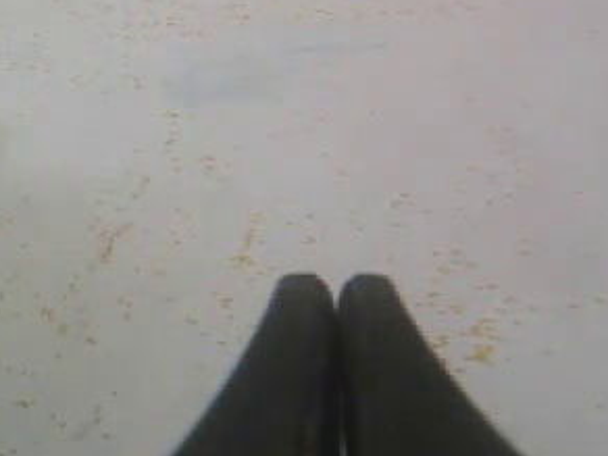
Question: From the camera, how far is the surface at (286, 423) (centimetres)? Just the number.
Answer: 8.8

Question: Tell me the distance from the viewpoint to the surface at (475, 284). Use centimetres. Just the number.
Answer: 35.3

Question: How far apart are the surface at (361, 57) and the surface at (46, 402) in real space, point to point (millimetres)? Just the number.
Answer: 216

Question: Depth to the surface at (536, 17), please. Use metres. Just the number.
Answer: 0.480

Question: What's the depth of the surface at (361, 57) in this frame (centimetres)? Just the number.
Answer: 47.1

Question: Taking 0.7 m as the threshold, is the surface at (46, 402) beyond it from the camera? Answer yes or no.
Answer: No.

